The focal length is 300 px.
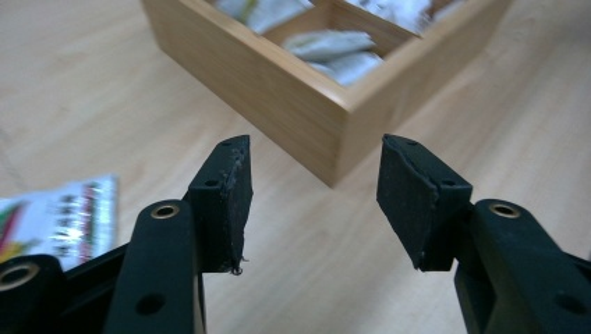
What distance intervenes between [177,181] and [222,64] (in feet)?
0.29

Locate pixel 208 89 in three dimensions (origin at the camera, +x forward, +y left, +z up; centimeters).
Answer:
(26.3, 7.6, 6.8)

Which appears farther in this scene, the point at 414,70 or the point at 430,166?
the point at 414,70

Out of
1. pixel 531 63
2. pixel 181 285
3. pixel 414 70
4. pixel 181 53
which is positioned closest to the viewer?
pixel 181 285

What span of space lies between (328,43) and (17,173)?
0.764ft

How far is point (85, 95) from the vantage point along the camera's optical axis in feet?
0.85

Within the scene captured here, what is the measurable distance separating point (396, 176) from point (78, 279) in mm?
80

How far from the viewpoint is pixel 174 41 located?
10.15 inches

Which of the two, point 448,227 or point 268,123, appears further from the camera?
point 268,123

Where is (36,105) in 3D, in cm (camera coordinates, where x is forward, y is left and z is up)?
(25.3, 21.8, 5.3)

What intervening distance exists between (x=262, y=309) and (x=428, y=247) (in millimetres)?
119

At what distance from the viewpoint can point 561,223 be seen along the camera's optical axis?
0.636 feet

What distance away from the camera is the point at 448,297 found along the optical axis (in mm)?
168

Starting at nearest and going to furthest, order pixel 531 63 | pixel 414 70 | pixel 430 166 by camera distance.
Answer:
1. pixel 430 166
2. pixel 414 70
3. pixel 531 63

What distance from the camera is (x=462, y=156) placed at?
224mm

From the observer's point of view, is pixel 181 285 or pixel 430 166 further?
pixel 430 166

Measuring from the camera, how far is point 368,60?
19.2 centimetres

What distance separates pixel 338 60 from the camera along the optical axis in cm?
18.8

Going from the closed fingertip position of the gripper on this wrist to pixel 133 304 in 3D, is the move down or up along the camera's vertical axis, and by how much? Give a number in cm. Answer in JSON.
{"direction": "down", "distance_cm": 2.0}

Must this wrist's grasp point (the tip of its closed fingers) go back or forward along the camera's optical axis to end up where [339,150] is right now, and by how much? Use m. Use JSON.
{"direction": "forward", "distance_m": 0.062}

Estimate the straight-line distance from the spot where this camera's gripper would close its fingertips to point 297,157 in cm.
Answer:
10.4

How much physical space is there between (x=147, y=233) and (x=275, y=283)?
0.396 ft

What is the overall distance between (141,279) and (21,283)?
0.073 ft

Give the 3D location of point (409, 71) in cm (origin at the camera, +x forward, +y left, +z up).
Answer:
(17.6, -6.6, 5.6)

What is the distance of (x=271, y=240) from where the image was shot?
0.608 feet

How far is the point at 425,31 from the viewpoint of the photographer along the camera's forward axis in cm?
18.6

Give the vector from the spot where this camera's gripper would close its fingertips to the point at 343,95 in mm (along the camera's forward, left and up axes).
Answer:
(41, -14, 38)
